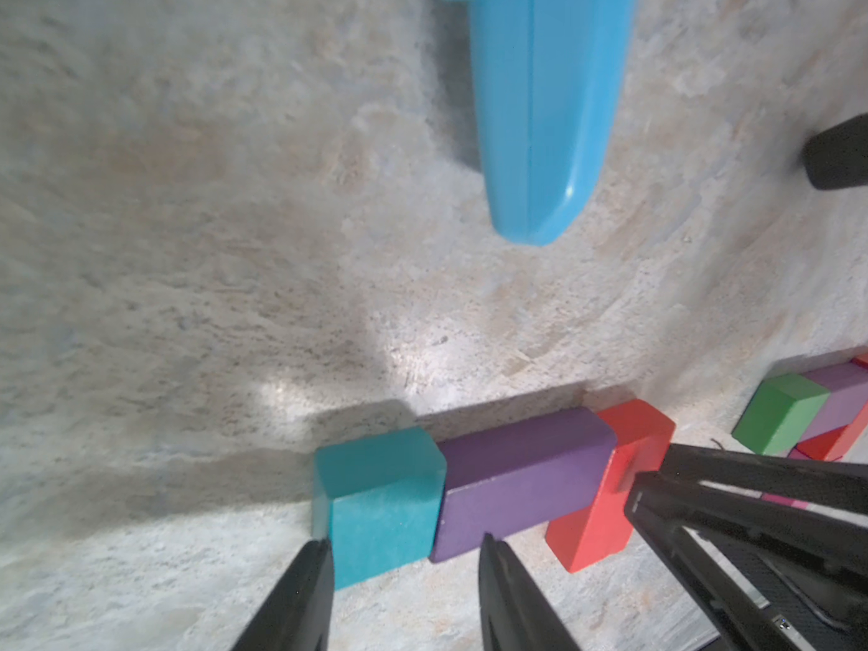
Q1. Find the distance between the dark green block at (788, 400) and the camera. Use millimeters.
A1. Around 178 millimetres.

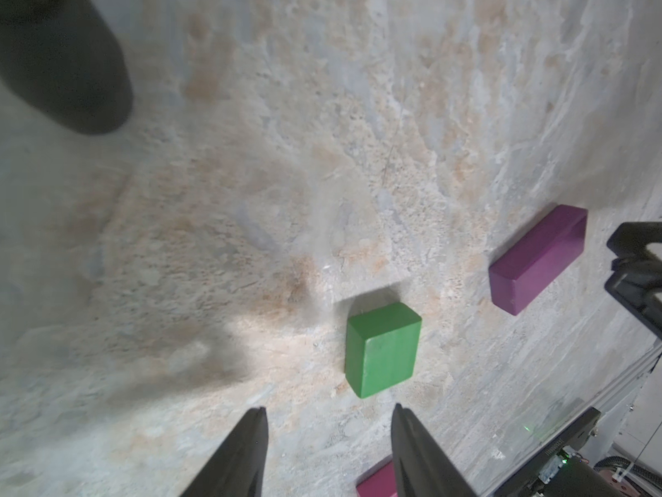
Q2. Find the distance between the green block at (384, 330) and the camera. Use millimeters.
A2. Around 108 millimetres.

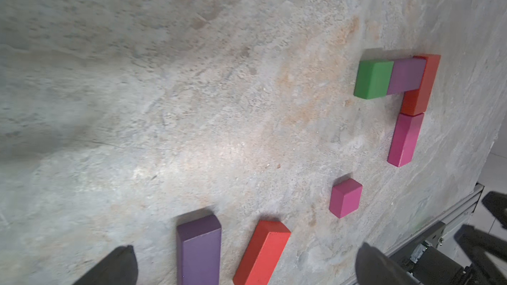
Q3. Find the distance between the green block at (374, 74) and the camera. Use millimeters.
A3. Around 203 millimetres.

